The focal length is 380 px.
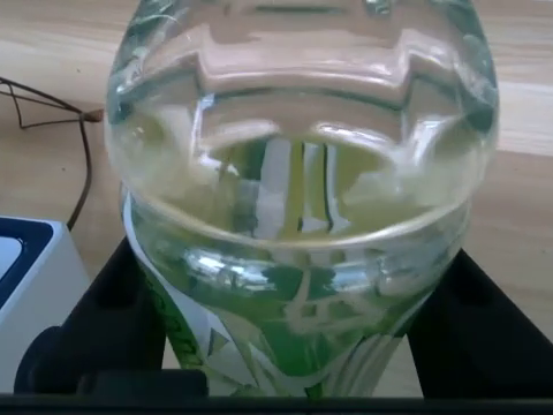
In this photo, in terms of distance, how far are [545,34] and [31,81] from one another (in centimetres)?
59.8

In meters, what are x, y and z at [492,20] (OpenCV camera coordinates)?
(0.193, -0.168, 0.349)

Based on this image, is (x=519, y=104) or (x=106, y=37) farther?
(x=106, y=37)

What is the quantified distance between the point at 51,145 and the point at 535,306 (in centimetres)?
47.9

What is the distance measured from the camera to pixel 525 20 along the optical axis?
34.5 centimetres

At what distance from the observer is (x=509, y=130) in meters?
0.40

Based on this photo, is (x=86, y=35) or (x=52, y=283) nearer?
(x=52, y=283)

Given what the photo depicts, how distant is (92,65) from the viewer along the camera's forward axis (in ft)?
1.55

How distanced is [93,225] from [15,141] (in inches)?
8.34

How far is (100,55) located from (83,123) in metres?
0.09

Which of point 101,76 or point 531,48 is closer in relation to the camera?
point 531,48

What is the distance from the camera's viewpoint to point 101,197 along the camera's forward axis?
0.34m

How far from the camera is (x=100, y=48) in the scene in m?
0.46

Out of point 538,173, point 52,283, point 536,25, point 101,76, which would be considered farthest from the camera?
point 101,76

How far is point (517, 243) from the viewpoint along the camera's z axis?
1.040 feet

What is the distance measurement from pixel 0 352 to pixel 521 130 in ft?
1.52

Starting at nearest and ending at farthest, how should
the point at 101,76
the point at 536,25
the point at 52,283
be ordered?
1. the point at 52,283
2. the point at 536,25
3. the point at 101,76

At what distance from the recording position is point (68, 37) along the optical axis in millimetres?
457

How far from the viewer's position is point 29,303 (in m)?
0.16

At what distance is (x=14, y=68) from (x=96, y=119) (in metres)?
0.16

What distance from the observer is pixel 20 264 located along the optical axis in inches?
6.64

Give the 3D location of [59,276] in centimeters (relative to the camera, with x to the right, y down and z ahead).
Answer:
(-10.9, 3.5, 18.4)

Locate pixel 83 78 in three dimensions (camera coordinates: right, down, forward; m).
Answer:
(-0.256, -0.171, 0.486)
